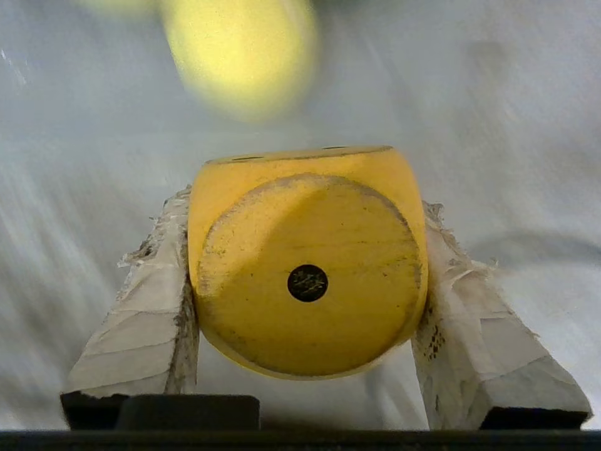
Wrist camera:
The real-world distance between the spot at (x=476, y=52) and the spot at (x=365, y=394) is approximately 340 mm.
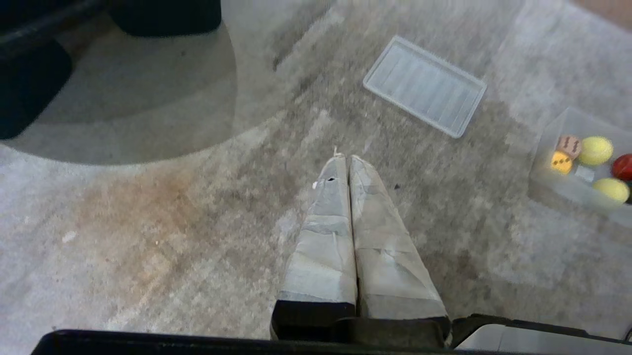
The real-world distance between the spot at (x=457, y=274) and the spot at (x=532, y=285) is approximately 158 mm.
